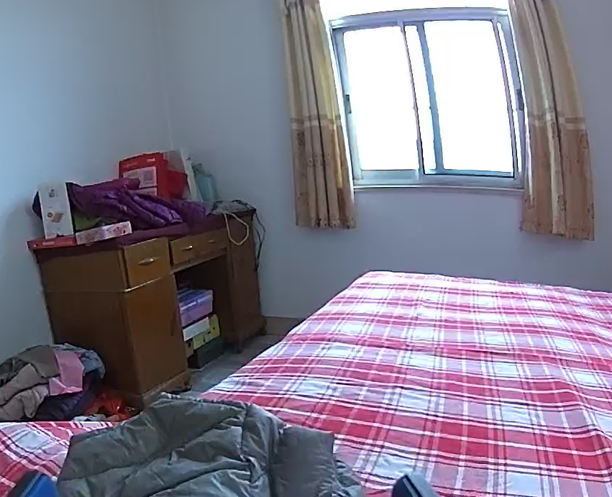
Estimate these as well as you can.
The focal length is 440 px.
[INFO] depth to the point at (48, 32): 1.84 m.
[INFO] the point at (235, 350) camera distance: 2.38 m.
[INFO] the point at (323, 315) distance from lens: 1.09 m.
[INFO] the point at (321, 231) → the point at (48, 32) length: 1.84 m.
